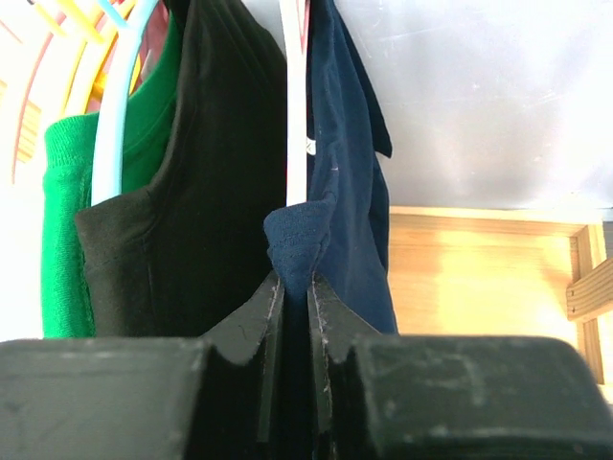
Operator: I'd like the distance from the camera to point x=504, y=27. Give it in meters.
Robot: 0.339 meters
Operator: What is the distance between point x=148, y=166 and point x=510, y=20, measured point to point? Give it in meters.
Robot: 0.339 meters
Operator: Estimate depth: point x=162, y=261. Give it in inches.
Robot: 6.1 inches
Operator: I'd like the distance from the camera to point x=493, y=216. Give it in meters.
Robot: 0.543 meters
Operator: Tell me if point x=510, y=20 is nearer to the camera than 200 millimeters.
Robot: nope
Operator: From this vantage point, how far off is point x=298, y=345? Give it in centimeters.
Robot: 11.2 centimeters
